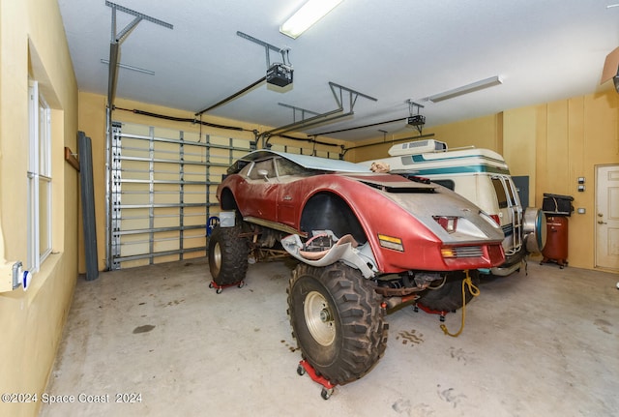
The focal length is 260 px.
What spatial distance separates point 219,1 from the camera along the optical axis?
288cm

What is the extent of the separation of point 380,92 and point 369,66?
1.22 metres

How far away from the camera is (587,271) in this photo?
5691 mm

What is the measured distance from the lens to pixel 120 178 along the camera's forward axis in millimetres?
5816

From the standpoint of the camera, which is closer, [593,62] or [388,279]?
[388,279]

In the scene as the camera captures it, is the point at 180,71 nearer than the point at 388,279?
No

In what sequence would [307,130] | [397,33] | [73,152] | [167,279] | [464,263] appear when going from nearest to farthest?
[464,263] < [397,33] < [73,152] < [167,279] < [307,130]

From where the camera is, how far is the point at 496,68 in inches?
176

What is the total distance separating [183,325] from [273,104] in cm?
504

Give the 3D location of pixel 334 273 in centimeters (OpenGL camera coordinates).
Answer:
(21, -55, -220)

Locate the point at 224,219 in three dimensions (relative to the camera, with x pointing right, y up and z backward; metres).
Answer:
(-1.48, -0.19, -4.55)

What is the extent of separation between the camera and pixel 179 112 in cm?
672

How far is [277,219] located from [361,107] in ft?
14.5

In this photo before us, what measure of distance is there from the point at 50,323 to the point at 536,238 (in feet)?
22.9

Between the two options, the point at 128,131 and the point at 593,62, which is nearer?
the point at 593,62

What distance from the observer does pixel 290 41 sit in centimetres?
363

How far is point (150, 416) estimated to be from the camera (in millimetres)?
1895

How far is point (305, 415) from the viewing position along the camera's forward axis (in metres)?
1.93

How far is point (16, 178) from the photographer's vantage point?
1.40 meters

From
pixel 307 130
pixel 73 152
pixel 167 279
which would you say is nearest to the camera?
pixel 73 152

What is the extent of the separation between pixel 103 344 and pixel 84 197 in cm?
334

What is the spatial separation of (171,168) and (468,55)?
6.59 m

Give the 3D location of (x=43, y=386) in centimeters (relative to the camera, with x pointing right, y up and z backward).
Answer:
(-211, -141, -206)
